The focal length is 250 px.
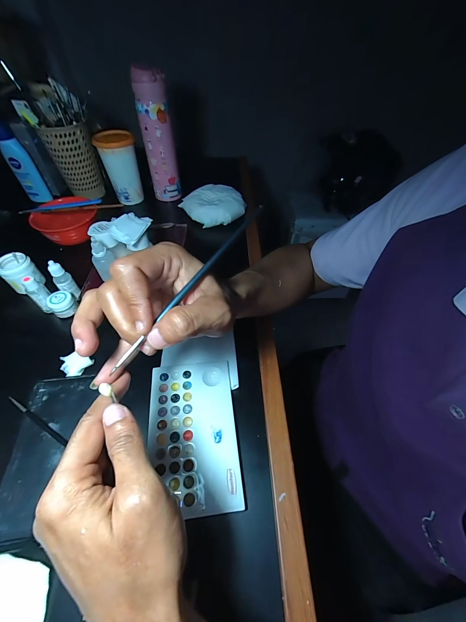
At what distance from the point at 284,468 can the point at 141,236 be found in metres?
0.360

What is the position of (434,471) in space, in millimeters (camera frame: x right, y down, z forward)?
(189, 151, 236)

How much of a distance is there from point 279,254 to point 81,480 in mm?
320

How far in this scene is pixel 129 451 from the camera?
155 millimetres

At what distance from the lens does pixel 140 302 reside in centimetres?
16.9

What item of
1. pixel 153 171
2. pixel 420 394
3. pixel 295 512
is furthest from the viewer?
pixel 153 171

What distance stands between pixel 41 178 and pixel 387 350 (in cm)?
72.5

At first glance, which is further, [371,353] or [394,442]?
[371,353]

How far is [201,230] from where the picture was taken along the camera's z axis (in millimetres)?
521

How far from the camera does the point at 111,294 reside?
17.4cm

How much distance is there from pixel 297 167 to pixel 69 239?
2.984 ft

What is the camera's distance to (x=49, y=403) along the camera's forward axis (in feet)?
0.924

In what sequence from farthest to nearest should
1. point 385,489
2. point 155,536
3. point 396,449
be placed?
point 385,489 → point 396,449 → point 155,536

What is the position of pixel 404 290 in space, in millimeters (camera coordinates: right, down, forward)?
(188, -23, 276)

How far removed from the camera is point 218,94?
53.4 centimetres

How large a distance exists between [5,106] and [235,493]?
30.68 inches

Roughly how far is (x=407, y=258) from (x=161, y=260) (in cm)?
24.9

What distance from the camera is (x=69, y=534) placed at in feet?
0.428

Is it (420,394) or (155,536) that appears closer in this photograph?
(155,536)

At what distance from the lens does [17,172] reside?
517mm

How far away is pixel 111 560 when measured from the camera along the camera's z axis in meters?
0.126

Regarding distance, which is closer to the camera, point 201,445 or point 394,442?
point 201,445

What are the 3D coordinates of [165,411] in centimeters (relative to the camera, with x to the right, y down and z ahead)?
(-7.6, 11.3, 28.4)
